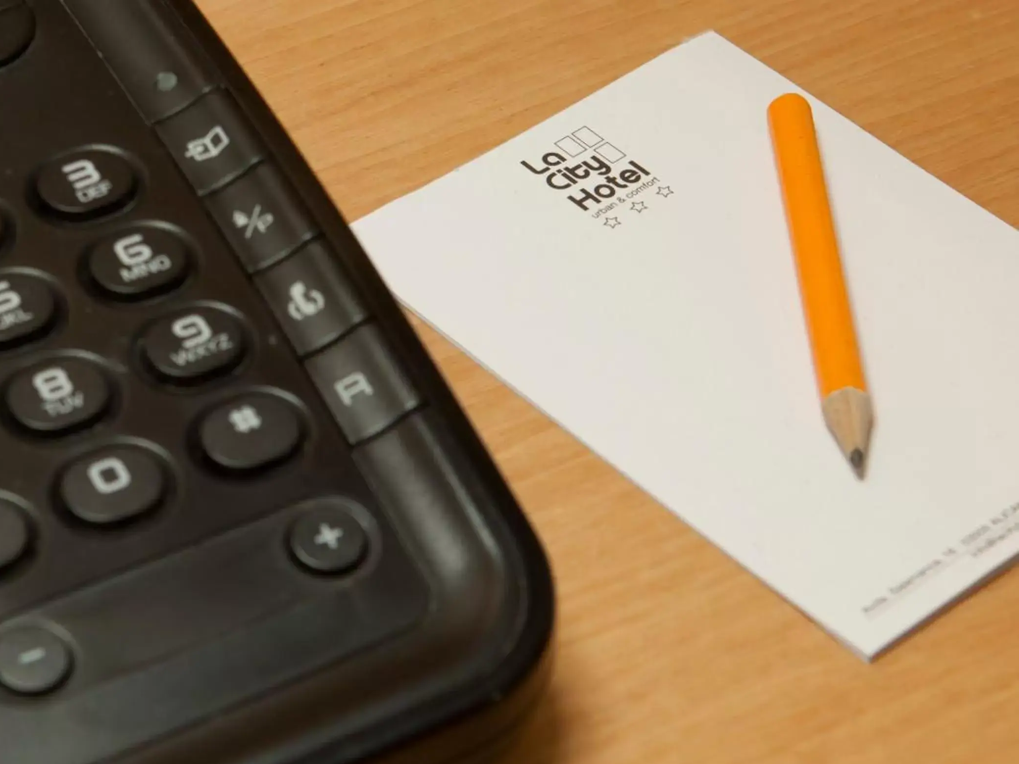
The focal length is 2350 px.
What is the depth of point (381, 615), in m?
0.359
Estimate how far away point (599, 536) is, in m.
0.405
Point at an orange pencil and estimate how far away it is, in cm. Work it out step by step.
Position in the image: (822, 278)
Edge pixels: (784, 96), (860, 475)
Size in the image = √((860 - 784)² + (475 - 96)²) = 387 px
True size ≈ 7.2 cm
Depth = focal length · true size / size in the image = 2350 · 7.2 / 387 = 43.7 cm
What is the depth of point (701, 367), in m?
0.430
